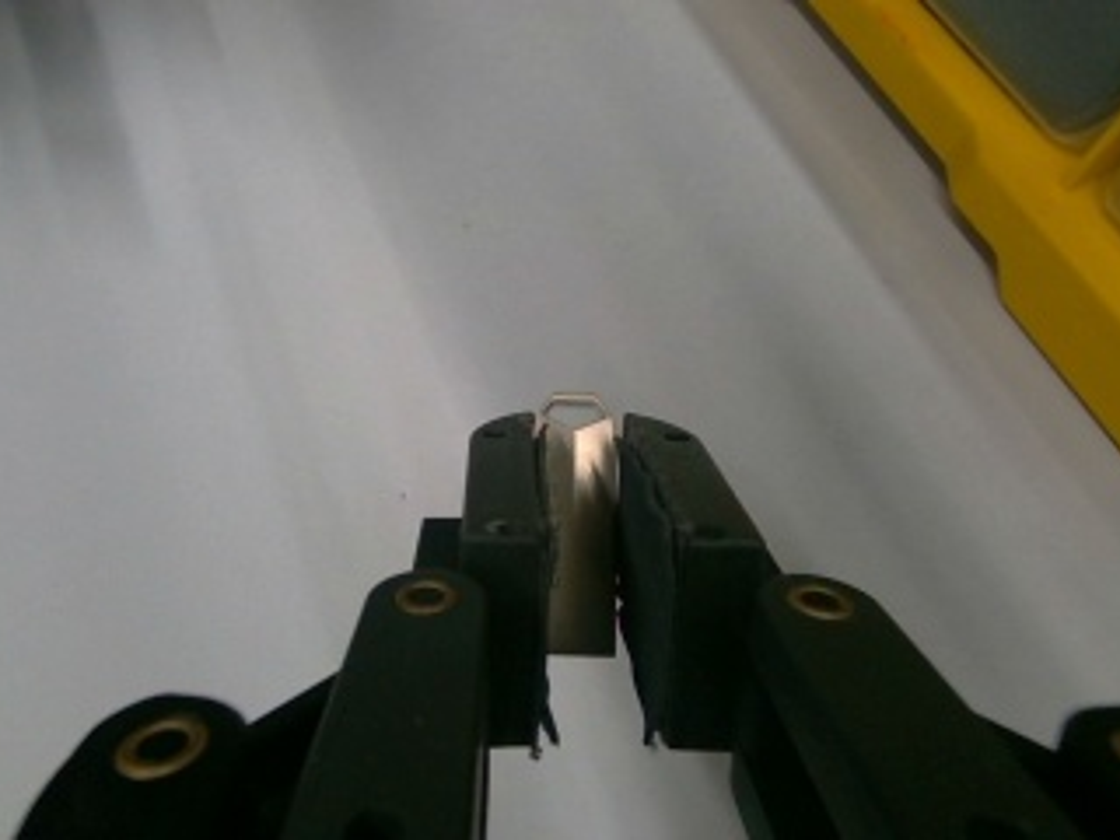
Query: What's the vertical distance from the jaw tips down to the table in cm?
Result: Approximately 5.8 centimeters.
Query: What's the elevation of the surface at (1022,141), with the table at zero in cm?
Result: Approximately 2.6 centimeters.
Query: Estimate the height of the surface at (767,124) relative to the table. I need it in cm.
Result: Approximately 0.0 centimeters.
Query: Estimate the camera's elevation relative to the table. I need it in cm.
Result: Approximately 16.5 centimeters.
